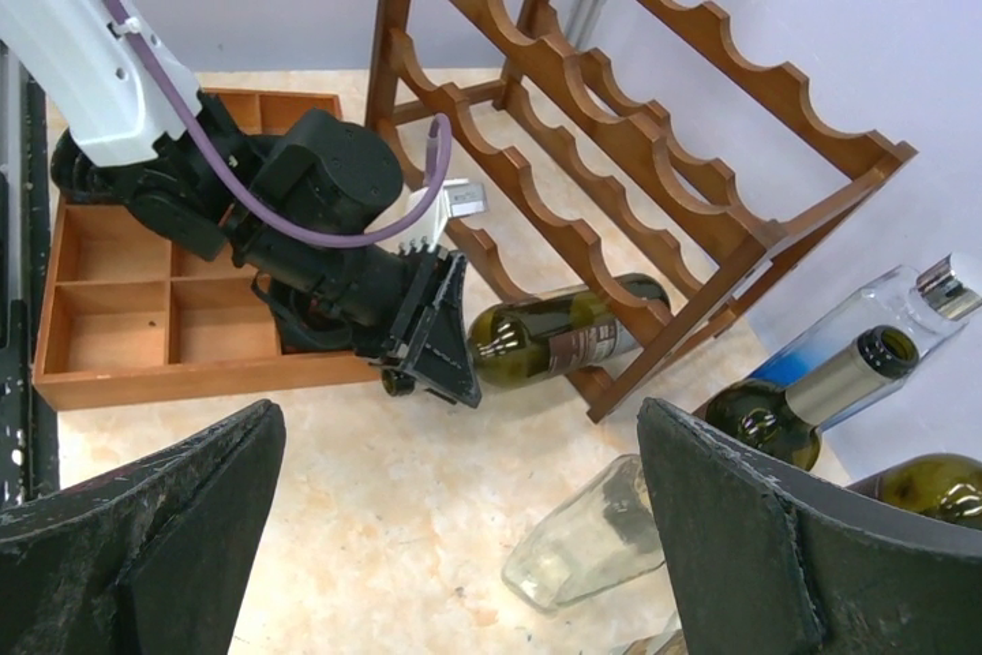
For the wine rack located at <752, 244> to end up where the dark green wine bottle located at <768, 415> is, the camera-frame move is 0.6 cm right, 10.9 cm down and 1.0 cm back.
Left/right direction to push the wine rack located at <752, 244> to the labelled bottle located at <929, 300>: right.
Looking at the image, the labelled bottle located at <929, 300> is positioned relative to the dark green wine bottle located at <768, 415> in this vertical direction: up.
